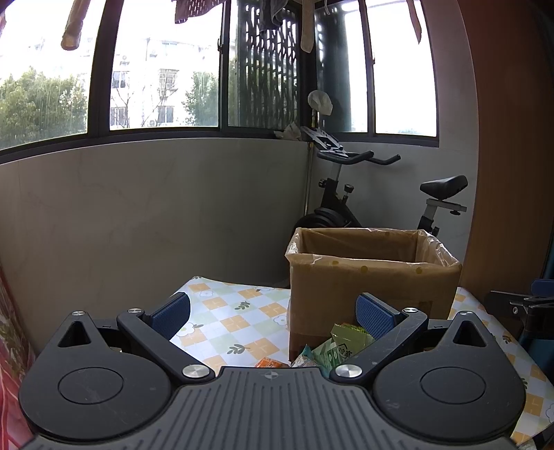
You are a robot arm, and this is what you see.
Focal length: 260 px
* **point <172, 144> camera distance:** 116 centimeters
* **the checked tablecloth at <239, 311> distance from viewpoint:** 65 centimeters
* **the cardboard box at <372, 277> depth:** 38 centimeters
